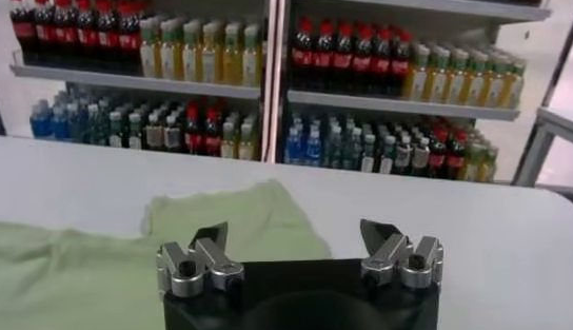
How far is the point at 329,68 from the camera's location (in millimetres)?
1307

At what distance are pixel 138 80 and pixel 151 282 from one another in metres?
1.14

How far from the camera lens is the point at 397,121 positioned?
1.58m

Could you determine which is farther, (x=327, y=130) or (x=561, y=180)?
(x=561, y=180)

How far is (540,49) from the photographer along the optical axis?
4.163ft

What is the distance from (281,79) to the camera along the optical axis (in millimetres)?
1221

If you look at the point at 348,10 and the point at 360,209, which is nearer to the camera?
the point at 360,209

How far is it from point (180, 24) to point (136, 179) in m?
1.02

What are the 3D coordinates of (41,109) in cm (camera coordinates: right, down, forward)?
(-95.5, -21.7, 139.3)

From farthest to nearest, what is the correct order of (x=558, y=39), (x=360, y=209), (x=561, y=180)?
(x=561, y=180) > (x=558, y=39) > (x=360, y=209)

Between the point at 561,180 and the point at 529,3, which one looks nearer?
the point at 529,3

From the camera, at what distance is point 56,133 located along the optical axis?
4.567 feet

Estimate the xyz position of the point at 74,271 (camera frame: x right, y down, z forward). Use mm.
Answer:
(-188, 94, 309)

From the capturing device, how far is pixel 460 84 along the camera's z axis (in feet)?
4.26

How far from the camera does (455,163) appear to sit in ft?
4.58

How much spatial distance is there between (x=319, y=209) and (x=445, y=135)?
3.677 feet

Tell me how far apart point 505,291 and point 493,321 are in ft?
0.17

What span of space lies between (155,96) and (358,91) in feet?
2.95

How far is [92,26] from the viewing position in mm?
1258

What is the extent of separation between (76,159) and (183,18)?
45.73 inches

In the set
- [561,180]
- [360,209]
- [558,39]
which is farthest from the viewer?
[561,180]

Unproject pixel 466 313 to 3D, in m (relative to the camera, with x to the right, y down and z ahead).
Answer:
(0.167, 0.138, 0.309)

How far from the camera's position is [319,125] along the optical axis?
1.50 meters
